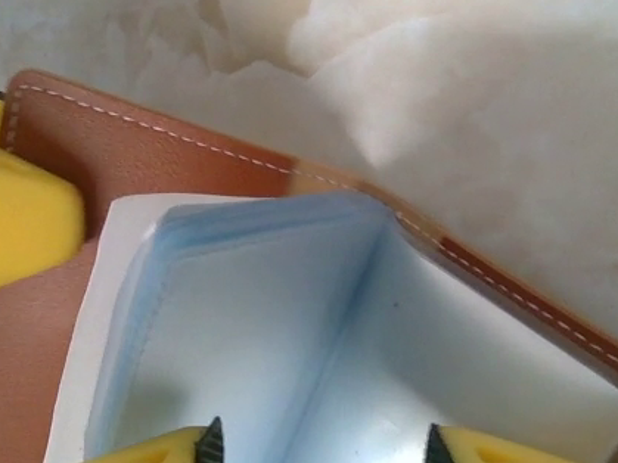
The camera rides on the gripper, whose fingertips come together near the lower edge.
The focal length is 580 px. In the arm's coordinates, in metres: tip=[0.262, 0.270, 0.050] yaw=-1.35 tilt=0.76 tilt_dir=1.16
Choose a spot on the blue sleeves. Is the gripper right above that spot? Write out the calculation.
Blue sleeves: at (278, 319)
Going straight down, the gripper lands at: (393, 418)
Error right in the picture ≈ -0.012 m
Error up in the picture ≈ 0.021 m
Picture right, in the arm's axes = (cos(yaw), sin(yaw)) = (cos(-1.35), sin(-1.35)) = (0.219, -0.976)
Picture up, in the arm's axes = (-sin(yaw), cos(yaw)) = (0.976, 0.219)
Move = error right × picture right + error up × picture up = -0.012 × (0.219, -0.976) + 0.021 × (0.976, 0.219) = (0.018, 0.016) m
New position = tip + move = (0.262, 0.270) + (0.018, 0.016) = (0.280, 0.286) m
Distance to move = √(0.018² + 0.016²) = 0.024 m
Lined up (within 0.02 m)? 0.024 ≥ 0.02, so no
